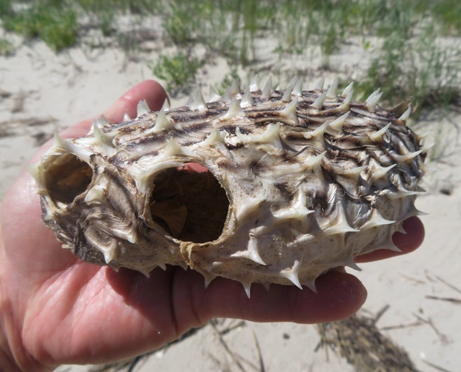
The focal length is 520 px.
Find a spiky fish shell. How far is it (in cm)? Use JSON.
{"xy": [260, 194], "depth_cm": 18.1}
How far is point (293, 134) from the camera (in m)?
0.192
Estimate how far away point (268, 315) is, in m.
0.229
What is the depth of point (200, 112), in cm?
20.3
